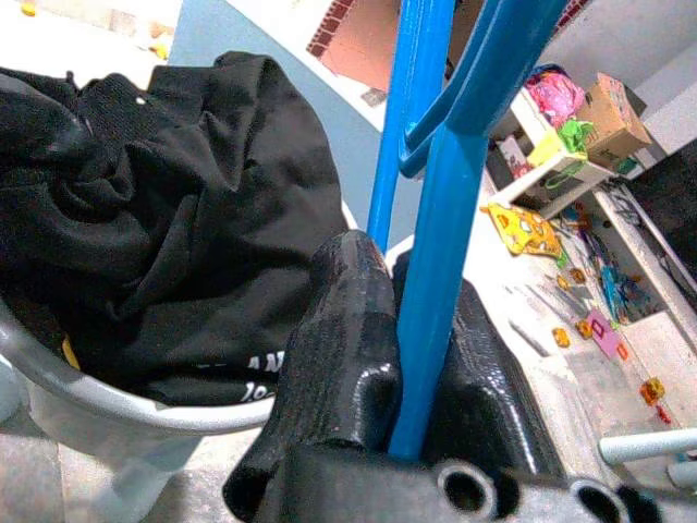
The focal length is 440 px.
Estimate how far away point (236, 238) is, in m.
0.266
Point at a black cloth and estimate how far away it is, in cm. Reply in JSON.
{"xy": [168, 211], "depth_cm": 24.4}
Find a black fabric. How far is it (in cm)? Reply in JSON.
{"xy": [340, 384], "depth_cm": 5.8}
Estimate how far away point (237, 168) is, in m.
0.274
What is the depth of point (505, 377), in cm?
6.0
